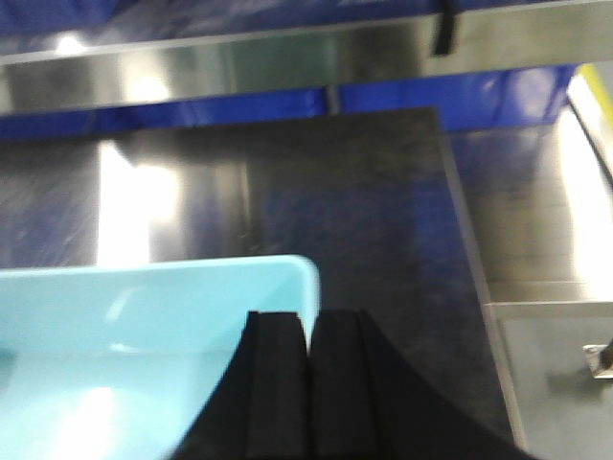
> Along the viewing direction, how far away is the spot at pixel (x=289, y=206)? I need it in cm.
Roughly 42.1 centimetres from the viewpoint.
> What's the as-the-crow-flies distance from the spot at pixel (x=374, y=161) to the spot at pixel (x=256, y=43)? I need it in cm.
Just about 14.8 centimetres.
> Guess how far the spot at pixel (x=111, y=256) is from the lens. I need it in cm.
About 41.0 centimetres from the camera.
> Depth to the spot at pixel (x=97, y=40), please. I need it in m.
I'd say 0.450 metres.
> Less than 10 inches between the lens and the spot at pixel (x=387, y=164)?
no
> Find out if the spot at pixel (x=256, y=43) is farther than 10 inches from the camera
yes
